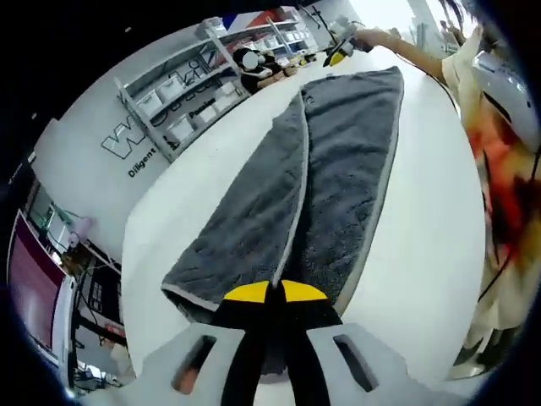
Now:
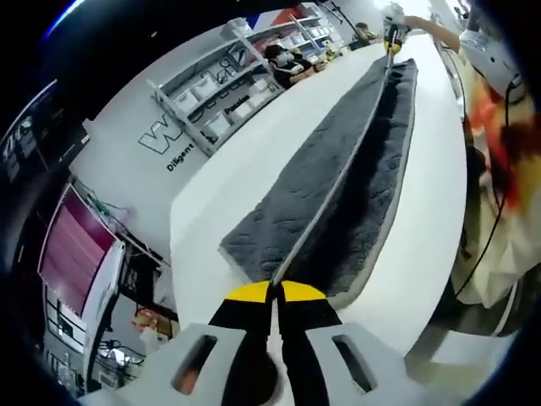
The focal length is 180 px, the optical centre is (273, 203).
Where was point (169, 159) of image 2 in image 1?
[131, 164]
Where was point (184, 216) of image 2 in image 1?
[134, 242]
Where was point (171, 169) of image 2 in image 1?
[132, 175]
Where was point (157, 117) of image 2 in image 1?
[121, 119]
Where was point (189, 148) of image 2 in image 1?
[151, 153]
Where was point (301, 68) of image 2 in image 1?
[270, 72]
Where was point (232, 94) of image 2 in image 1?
[198, 96]
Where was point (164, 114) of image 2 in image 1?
[128, 116]
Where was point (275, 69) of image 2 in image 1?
[242, 73]
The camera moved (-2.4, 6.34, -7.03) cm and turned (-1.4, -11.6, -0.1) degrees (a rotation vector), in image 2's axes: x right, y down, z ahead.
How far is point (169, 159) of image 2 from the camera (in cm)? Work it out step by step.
In image 1: (131, 164)
Lens distortion: too large to triangulate
Estimated depth ≈ 231.6 cm
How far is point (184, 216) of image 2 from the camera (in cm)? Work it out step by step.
In image 1: (134, 242)
Lens distortion: too large to triangulate
Estimated depth ≈ 57.7 cm
